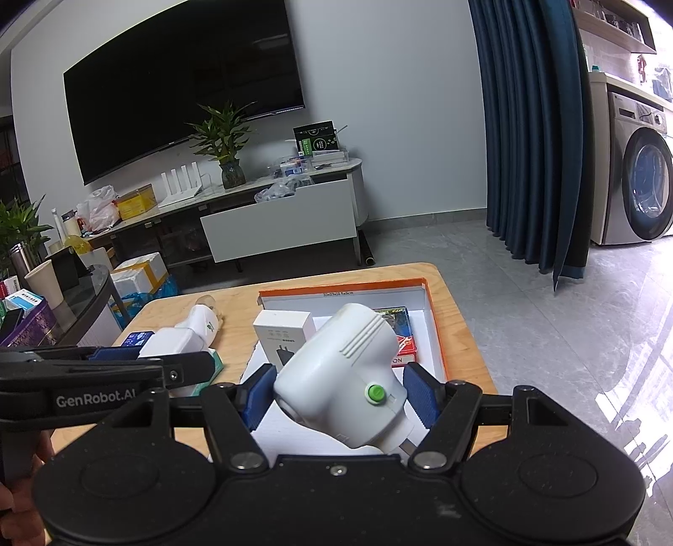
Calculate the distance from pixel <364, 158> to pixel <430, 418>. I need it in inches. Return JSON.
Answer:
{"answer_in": 62.7}
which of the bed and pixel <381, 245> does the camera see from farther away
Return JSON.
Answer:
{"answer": null}
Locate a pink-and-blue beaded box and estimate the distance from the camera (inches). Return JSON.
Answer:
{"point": null, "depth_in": null}
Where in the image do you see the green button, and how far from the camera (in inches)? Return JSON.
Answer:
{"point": [376, 393], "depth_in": 4.3}
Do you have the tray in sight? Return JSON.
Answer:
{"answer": true}
